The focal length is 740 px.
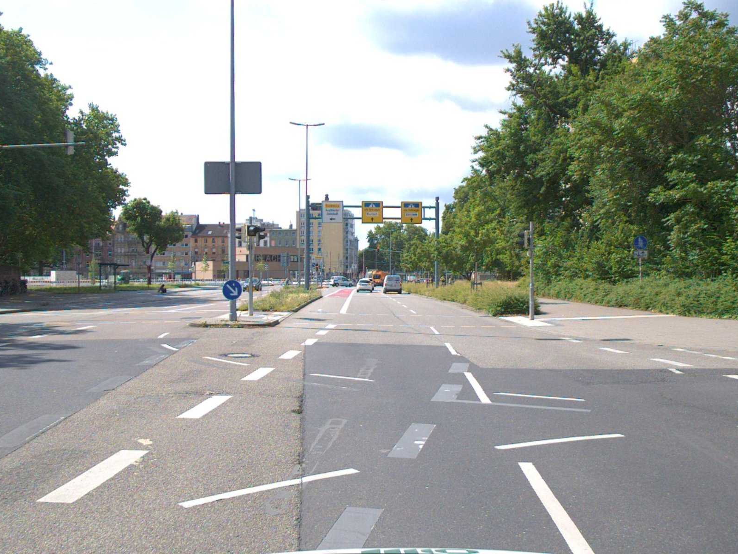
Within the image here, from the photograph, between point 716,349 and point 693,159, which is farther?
point 693,159

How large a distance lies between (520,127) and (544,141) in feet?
21.4

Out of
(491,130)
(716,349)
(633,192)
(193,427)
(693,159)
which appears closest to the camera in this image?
(193,427)

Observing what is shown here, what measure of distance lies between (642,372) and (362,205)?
50.0 meters

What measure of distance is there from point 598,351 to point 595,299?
2256 centimetres

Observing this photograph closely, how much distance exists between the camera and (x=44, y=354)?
14690 mm

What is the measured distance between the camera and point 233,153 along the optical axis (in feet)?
75.0

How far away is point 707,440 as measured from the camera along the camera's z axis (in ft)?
22.8

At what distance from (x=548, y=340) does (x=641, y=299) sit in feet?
47.0

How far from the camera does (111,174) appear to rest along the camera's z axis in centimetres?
5618

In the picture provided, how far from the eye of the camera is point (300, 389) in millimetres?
9929

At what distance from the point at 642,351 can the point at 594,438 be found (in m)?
9.63

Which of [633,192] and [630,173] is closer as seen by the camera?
[630,173]

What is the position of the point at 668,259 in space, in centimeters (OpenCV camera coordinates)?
(1233, -67, 3047)

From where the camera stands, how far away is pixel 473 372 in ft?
38.9

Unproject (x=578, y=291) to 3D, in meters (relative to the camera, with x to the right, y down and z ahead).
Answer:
(11.40, 0.76, 40.28)

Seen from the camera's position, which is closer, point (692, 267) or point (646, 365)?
point (646, 365)

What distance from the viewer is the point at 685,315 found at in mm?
25677

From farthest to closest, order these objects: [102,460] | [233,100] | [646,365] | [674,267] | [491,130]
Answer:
[491,130] → [674,267] → [233,100] → [646,365] → [102,460]

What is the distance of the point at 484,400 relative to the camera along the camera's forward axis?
909 centimetres

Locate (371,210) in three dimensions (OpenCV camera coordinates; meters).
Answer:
(0.26, -5.19, 61.24)

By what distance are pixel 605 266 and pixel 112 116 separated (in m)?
36.2

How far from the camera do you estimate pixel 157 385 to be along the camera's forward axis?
10.1 m
